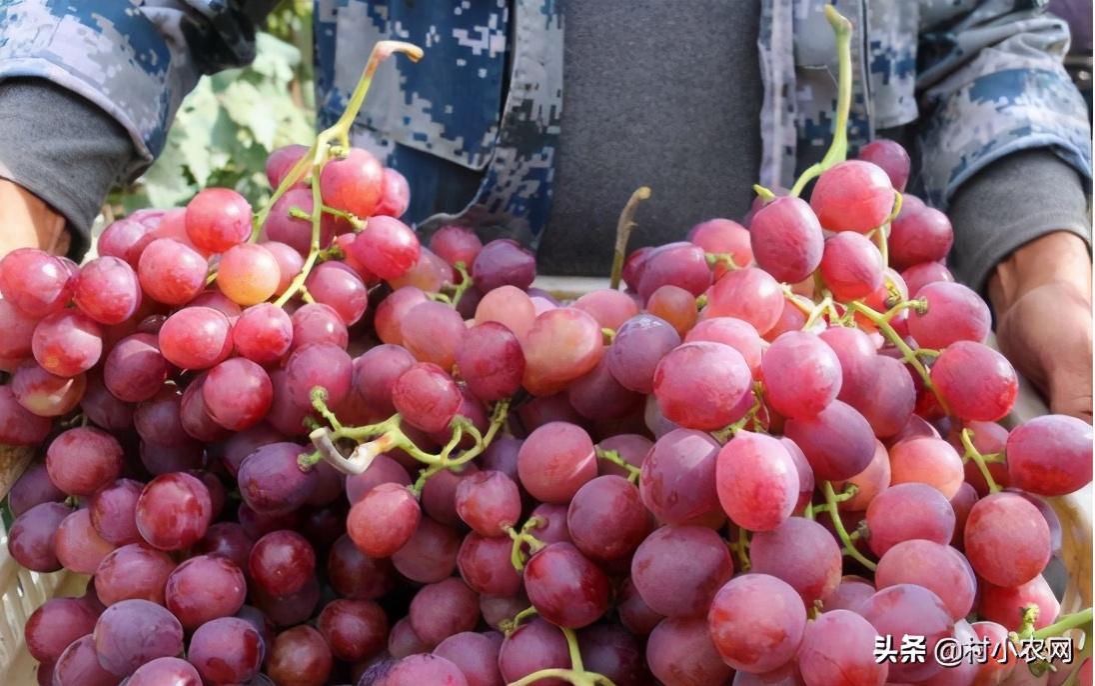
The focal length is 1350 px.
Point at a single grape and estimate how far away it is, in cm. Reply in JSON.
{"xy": [756, 622], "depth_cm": 31.0}
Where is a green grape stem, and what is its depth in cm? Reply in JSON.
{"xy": [625, 233], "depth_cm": 45.1}
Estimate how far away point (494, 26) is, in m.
0.538
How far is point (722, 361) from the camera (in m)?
0.333
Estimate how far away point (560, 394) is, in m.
0.390
